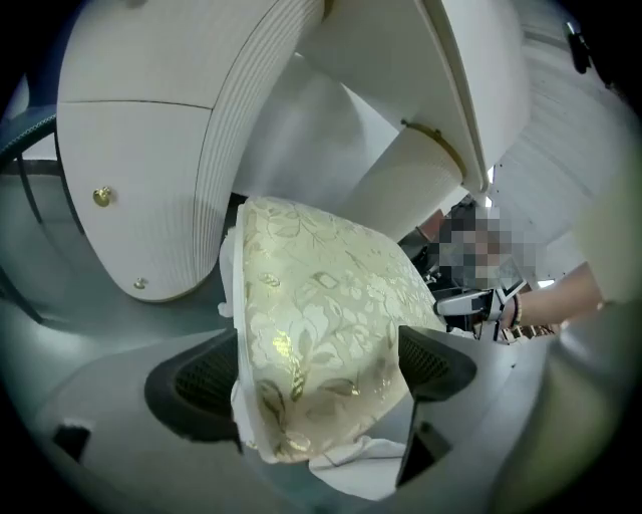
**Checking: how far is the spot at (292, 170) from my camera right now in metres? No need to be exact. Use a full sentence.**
The distance between the lens and the spot at (292, 170) is 0.68 m.

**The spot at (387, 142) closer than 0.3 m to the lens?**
No.

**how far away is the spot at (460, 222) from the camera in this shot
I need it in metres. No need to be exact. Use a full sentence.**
The depth at the spot at (460, 222) is 0.73 m.

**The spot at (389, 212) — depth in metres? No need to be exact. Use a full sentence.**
The z-distance from the camera to the spot at (389, 212) is 0.47 m.

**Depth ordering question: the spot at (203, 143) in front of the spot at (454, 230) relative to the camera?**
Yes.

